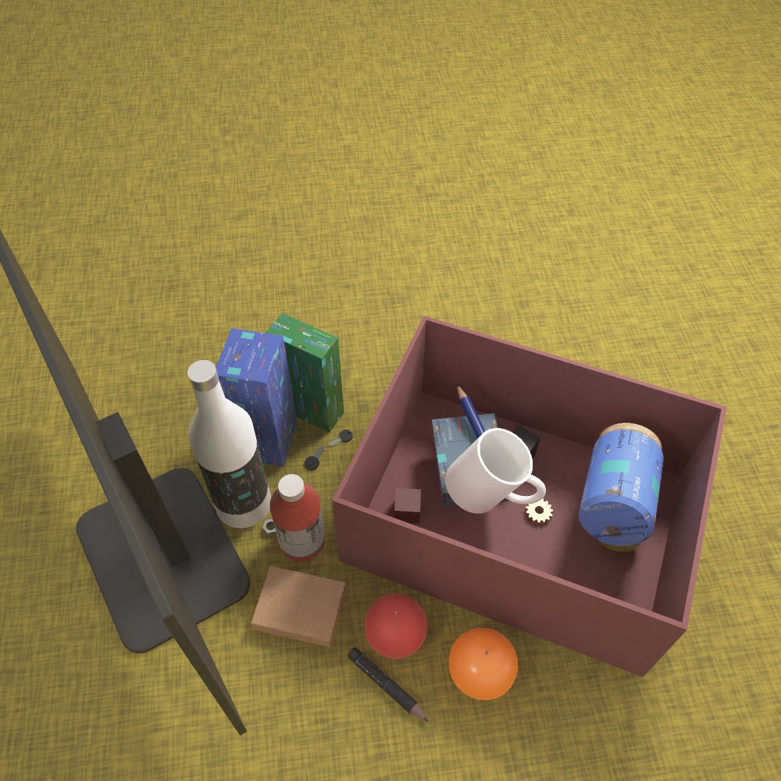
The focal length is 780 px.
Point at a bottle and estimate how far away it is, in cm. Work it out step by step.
Pixel: (297, 518)
Endpoints: (273, 521), (321, 513)
Size in pixels = sqrt((321 - 273)^2 + (521 - 513)^2) = 49 px
True size: about 5.8 cm
Distance = focal length * true size / size in pixels = 780 * 5.8 / 49 = 92.3 cm
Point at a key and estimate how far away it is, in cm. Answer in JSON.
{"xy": [342, 437], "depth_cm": 113.5}
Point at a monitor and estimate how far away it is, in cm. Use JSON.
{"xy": [104, 543], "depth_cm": 103.0}
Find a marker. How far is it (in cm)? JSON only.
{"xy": [470, 413], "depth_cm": 104.1}
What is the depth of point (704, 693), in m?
0.93
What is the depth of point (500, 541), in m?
1.04
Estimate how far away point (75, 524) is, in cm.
105.7
